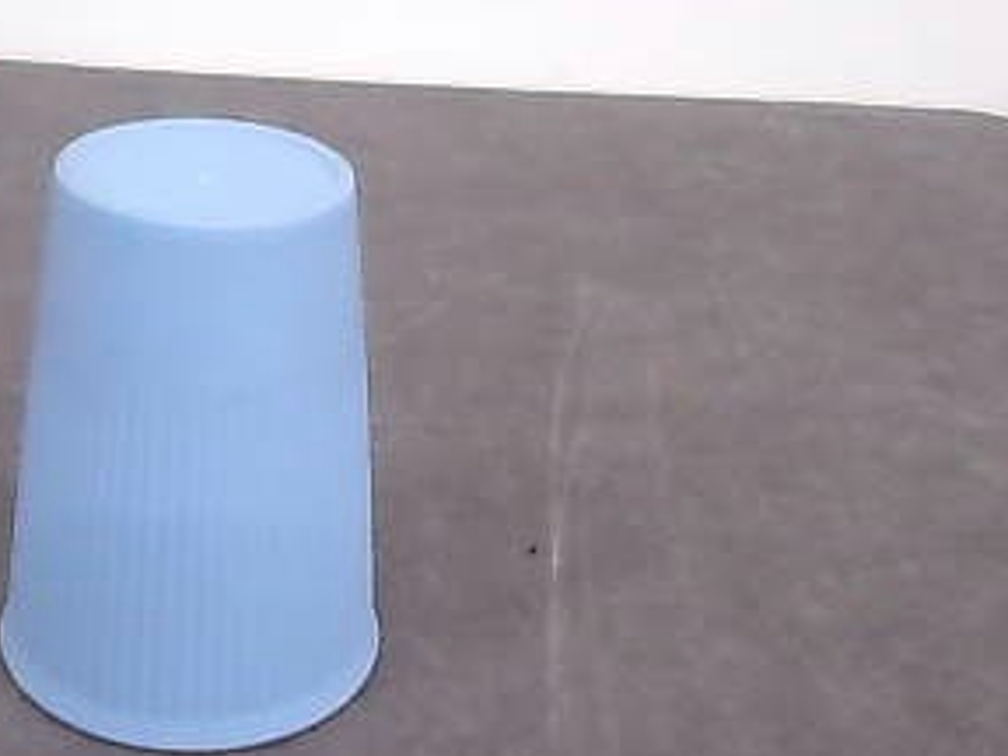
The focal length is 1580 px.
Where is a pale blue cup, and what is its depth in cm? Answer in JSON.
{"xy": [194, 575], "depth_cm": 30.7}
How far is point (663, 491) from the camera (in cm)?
42.0
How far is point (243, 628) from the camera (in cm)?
31.4
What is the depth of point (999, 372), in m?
0.495
